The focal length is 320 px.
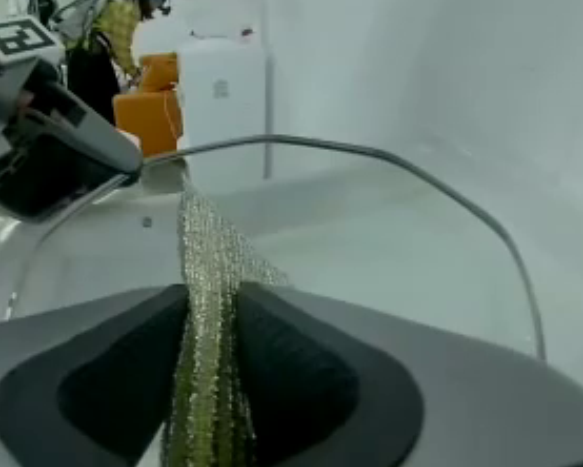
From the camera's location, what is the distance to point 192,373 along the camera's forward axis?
10.2 centimetres

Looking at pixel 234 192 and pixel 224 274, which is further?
pixel 234 192

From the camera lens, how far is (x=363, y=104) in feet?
1.908

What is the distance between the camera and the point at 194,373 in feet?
0.337

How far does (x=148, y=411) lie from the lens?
89 mm

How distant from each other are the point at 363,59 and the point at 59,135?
20.99 inches

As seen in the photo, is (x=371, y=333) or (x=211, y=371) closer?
(x=371, y=333)

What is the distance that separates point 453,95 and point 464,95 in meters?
0.018

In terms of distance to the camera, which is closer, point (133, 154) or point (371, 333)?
point (371, 333)

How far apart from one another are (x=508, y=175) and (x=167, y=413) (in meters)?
0.376

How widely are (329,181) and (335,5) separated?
19.21 inches

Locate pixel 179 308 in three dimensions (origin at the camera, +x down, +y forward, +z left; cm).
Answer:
(2.4, 9.5, 3.2)

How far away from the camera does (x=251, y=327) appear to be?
0.324 ft

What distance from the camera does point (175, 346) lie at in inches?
3.89

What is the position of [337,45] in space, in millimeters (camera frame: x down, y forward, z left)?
(-387, 603, -115)

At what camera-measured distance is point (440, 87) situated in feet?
1.312

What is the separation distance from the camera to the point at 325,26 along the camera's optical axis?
62.1cm

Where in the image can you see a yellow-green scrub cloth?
(205, 402)
